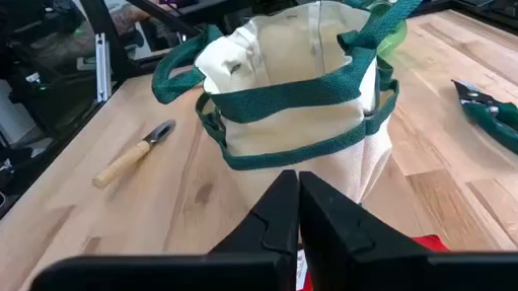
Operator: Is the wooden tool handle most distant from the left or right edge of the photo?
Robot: right
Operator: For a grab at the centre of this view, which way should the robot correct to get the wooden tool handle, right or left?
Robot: left
